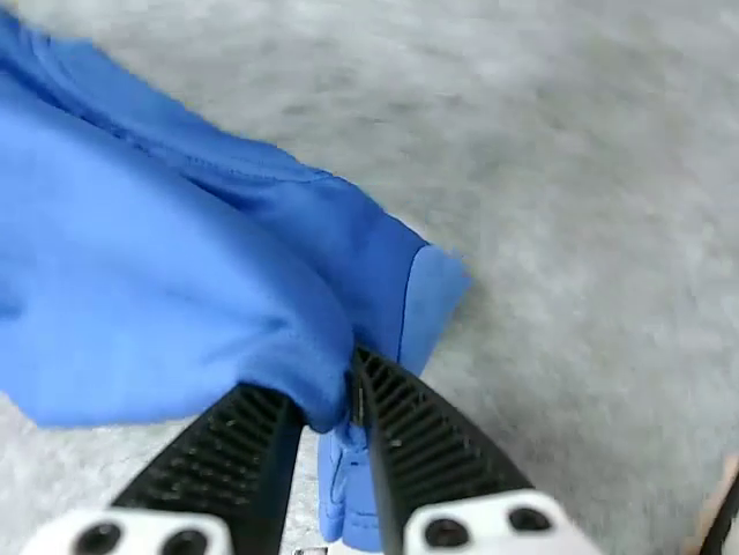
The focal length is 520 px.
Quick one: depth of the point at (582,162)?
24.2 centimetres
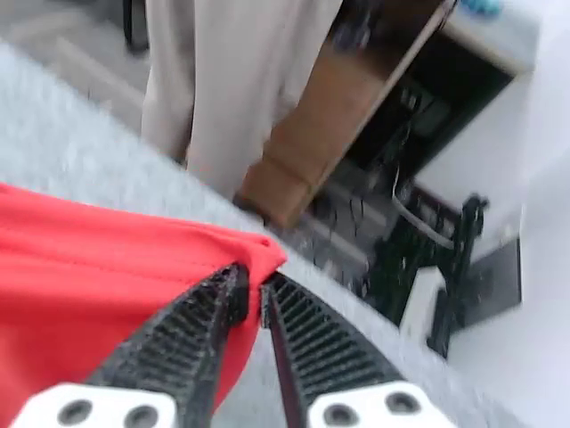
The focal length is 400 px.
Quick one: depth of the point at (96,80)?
134.3 centimetres
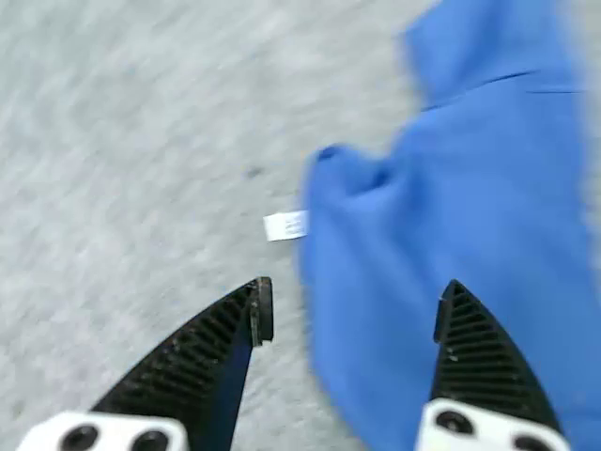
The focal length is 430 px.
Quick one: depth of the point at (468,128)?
21.8 centimetres
